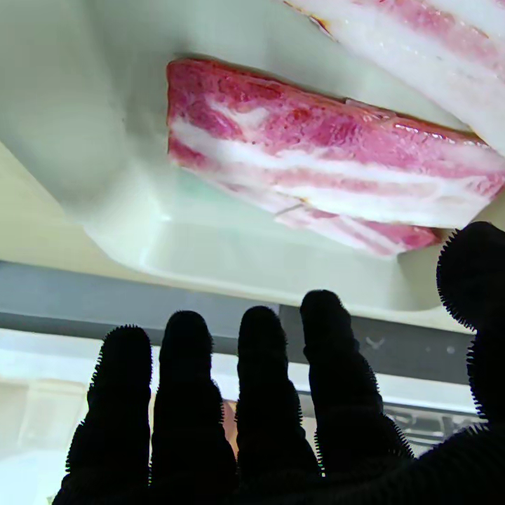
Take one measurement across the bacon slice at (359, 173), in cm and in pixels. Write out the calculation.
Real size ≈ 15.4 cm
Endpoints: (167, 119), (482, 208)
Size in the image = √((482 − 167)² + (208 − 119)²) = 327 px
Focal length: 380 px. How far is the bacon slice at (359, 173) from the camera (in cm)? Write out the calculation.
Depth = focal length × real size / size in the image = 380 × 15.4 / 327 = 17.9 cm
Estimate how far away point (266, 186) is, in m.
0.189
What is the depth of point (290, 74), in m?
0.147
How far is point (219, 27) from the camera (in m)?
0.132
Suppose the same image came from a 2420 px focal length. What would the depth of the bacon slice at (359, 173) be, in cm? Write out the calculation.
Depth = focal length × real size / size in the image = 2420 × 15.4 / 327 = 114.0 cm
